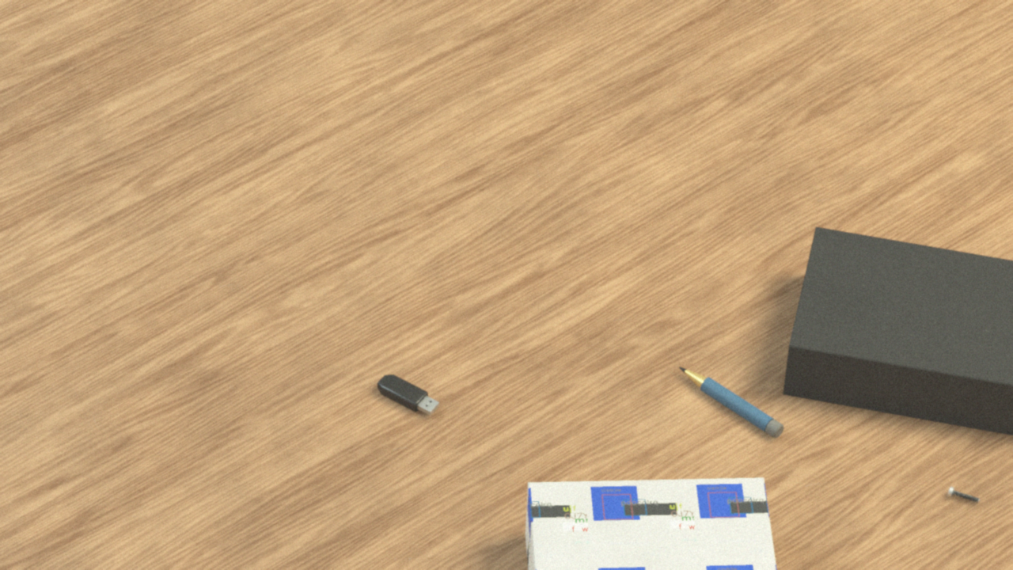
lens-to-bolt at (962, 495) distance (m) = 2.57
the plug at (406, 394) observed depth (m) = 2.61
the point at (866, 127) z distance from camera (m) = 2.85
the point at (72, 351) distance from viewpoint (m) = 2.65
